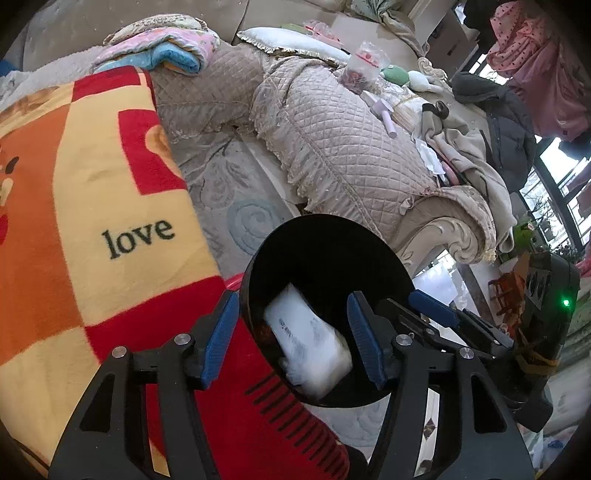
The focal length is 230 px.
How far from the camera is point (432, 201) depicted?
1.662ft

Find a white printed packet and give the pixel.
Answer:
[306,343]

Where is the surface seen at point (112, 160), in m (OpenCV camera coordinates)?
(-0.170, -0.076, 0.155)

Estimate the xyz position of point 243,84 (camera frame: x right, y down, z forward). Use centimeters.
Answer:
(-21.5, -69.2, 81.4)

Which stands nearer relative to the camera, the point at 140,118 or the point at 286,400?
the point at 286,400

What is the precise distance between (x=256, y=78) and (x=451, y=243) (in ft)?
3.258

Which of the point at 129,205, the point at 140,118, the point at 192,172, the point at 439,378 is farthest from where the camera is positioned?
the point at 192,172

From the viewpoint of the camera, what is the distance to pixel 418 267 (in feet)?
2.070

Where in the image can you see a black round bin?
(325, 236)

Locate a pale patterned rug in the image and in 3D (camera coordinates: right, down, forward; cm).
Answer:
(228, 191), at (-24.4, -19.0, 83.8)

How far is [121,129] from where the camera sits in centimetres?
17.8

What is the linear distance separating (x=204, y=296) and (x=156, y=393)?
7.4 centimetres

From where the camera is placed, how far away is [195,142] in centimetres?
89.7

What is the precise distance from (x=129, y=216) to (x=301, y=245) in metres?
0.183

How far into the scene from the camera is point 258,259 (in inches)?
7.86

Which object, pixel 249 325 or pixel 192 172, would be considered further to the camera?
pixel 192 172

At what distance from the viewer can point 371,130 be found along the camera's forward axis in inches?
25.19

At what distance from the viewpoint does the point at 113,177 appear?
14.9 cm

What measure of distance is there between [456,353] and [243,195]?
0.859 meters

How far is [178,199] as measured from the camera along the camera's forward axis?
172 millimetres
